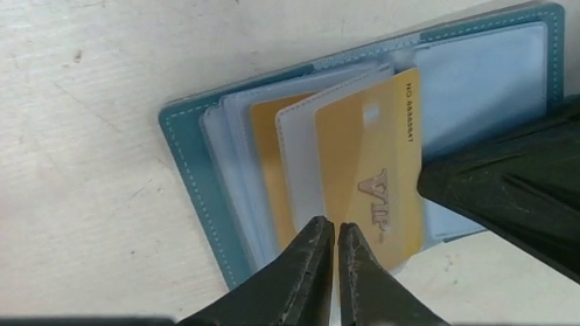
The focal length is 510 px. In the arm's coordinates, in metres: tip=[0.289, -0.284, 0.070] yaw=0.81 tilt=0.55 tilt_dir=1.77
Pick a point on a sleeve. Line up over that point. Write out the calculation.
Sleeve: at (301, 158)
Where the gripper would land: (312, 192)
Offset right in the image ≈ -0.004 m
Offset up in the image ≈ 0.013 m
Image right, in the arm's axes = (cos(yaw), sin(yaw)) = (cos(0.81), sin(0.81)) = (0.689, 0.724)
Image up, in the arm's axes = (-sin(yaw), cos(yaw)) = (-0.724, 0.689)
Move = offset right × image right + offset up × image up = -0.004 × (0.689, 0.724) + 0.013 × (-0.724, 0.689) = (-0.012, 0.006) m
Target = tip + move = (0.289, -0.284) + (-0.012, 0.006) = (0.277, -0.278) m
Length of the move = √((-0.012)² + 0.006²) = 0.013 m
Lined up to begin with (within 0.02 m)? 0.013 < 0.02, so yes
